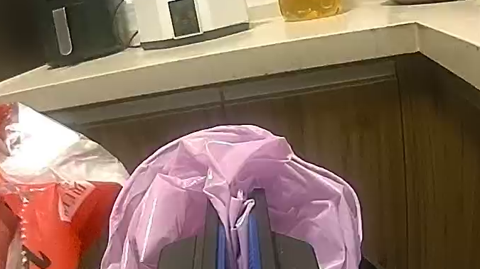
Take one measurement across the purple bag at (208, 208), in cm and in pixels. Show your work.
Real size: about 7.9 cm
Endpoints: (112, 212), (359, 203)
Size in the image = sqrt((359 - 112)^2 + (212 - 203)^2) = 247 px
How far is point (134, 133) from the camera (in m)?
0.782
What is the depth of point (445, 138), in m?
0.645
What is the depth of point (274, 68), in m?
0.702
